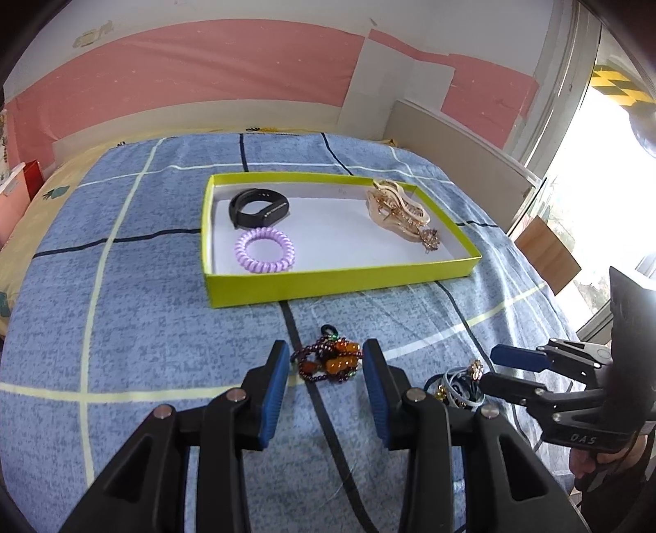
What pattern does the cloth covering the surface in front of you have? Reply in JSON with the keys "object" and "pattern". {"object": "cloth", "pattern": "crossing lines"}
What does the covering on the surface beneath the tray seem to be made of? Woven fabric
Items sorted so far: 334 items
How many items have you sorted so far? 334 items
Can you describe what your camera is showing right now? A gripper's two open fingers reach over a blue cloth-covered surface, where a shallow tray holds a few bands and other accessories, with more small pieces lying outside it and another robotic gripper at the right.
Where along the depth axis is the spot at x=385, y=394, counting from the camera? (in cm) 7.9 centimetres.
Say the depth of the yellow-green box at x=328, y=283. (in cm) 18.5 centimetres.
how far away is the spot at x=411, y=298 from the camera in this shot
(in cm) 22.2 centimetres.
